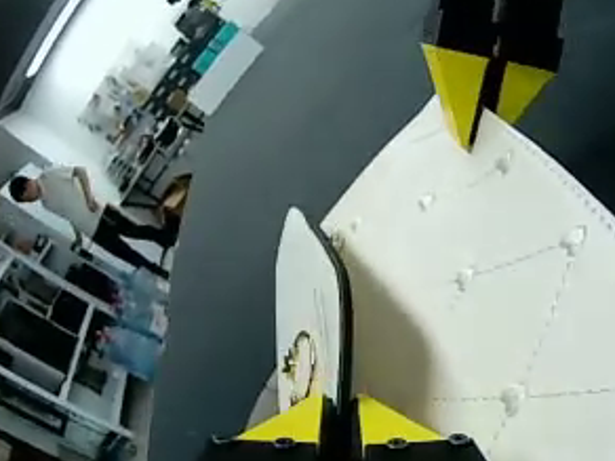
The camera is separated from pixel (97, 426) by 286.3 cm.
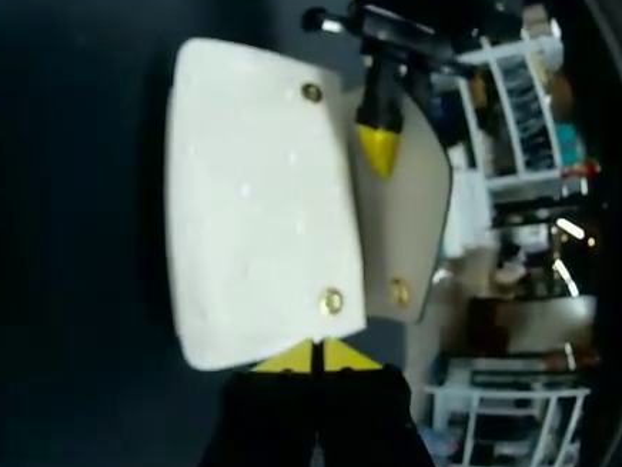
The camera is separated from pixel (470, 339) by 419.9 cm.
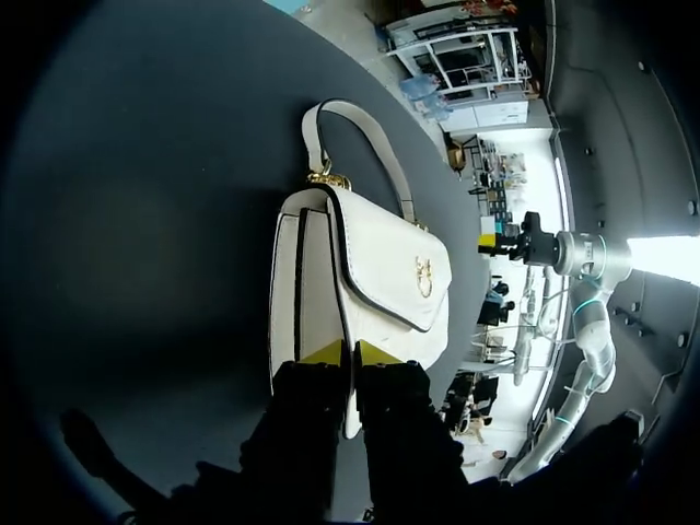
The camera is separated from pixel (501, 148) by 454.3 cm.
